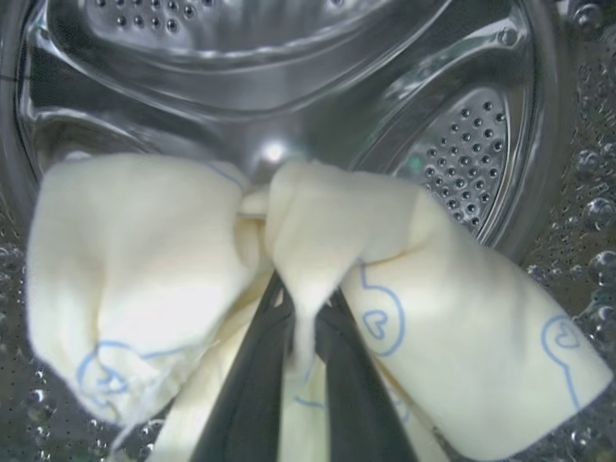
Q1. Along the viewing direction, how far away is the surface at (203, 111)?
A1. Around 270 mm

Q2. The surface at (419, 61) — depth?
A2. Around 261 mm

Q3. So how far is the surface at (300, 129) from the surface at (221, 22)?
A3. Around 106 mm

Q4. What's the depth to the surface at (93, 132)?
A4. Around 272 mm

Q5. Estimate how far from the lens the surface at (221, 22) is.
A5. Around 248 mm

